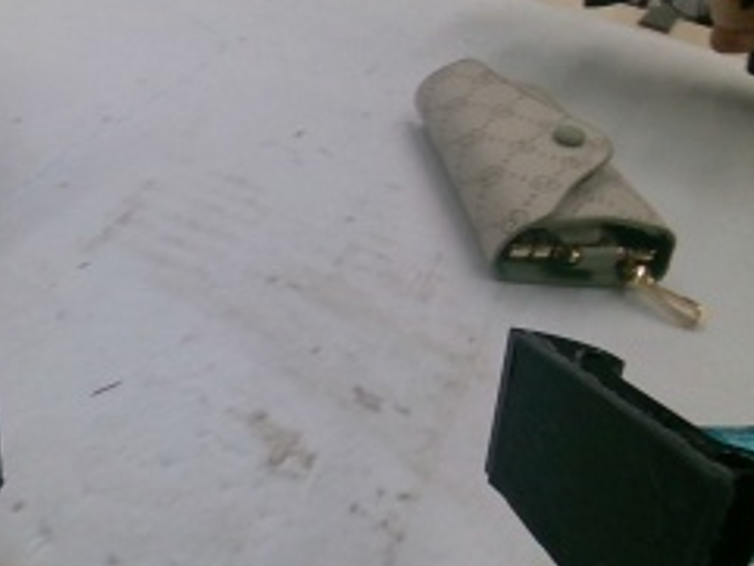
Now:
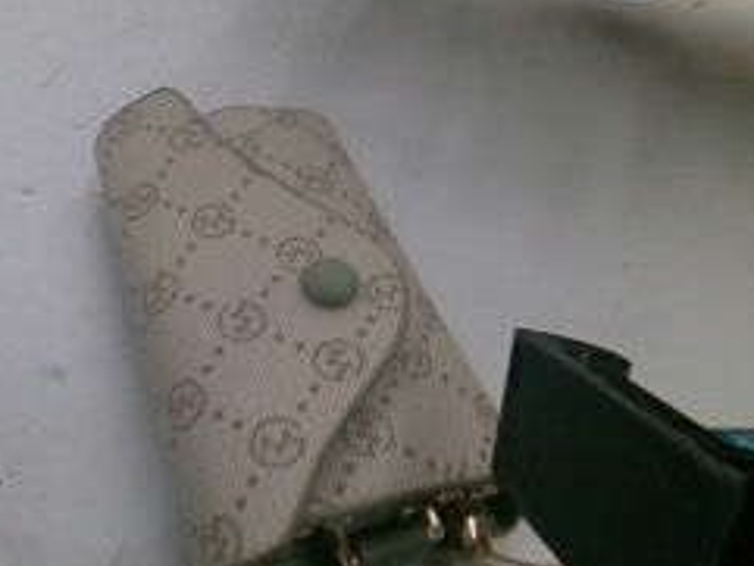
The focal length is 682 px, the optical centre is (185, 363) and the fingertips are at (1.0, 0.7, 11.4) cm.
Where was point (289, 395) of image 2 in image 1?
[550, 170]
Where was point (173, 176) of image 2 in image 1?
[477, 94]
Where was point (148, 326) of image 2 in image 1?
[465, 152]
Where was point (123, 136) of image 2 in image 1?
[441, 80]
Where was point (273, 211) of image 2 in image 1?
[535, 110]
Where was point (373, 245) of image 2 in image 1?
[591, 129]
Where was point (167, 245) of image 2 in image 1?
[475, 120]
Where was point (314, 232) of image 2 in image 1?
[558, 120]
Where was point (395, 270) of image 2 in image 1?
[603, 138]
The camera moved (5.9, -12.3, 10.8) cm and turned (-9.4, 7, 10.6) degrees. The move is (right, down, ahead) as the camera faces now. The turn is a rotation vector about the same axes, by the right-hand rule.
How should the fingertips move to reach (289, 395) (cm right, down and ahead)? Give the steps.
Same point in image 1: (550, 170)
Lens distortion: small
Corrected for the turn = (550, 170) rotated by (9.4, -7, -10.6) degrees = (418, -2)
Parallax in y = -2 - 395 = -397 px
Pixels from centre = -2 - 363 = -365 px
Depth = (focal length * move down - pixels from centre * move ahead) / parallax = (682 * (-12.3) - (-365) * 10.8) / (-397) = (-8388.6 - (-3942)) / (-397) = -4446.6 / (-397) = 11.2 cm
Right of the camera = (x - centre x) * depth / focal length = (289 - 185) * 11.2 / 682 = 1.7 cm
Down from the camera = (y - centre y) * depth / focal length = (395 - 363) * 11.2 / 682 = 0.5 cm
Offset = (right, down, depth) - fingertips = (1.7, 0.5, 11.2) - (1.0, 0.7, 11.4) = (0.7, -0.2, -0.2) cm
Is that point where the fingertips would close? yes
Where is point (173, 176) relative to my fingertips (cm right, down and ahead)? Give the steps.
Same point in image 1: (477, 94)
Lens distortion: small
Corrected for the turn = (477, 94) rotated by (9.4, -7, -10.6) degrees = (338, -76)
Parallax in y = -76 - 176 = -252 px
Pixels from centre = -76 - 363 = -439 px
Depth = (focal length * move down - pixels from centre * move ahead) / parallax = (682 * (-12.3) - (-439) * 10.8) / (-252) = (-8388.6 - (-4741.2)) / (-252) = -3647.4 / (-252) = 14.5 cm
Right of the camera = (x - centre x) * depth / focal length = (173 - 185) * 14.5 / 682 = -0.3 cm
Down from the camera = (y - centre y) * depth / focal length = (176 - 363) * 14.5 / 682 = -4.0 cm
Offset = (right, down, depth) - fingertips = (-0.3, -4.0, 14.5) - (1.0, 0.7, 11.4) = (-1.3, -4.7, 3.1) cm
Is that point where the fingertips would close? no
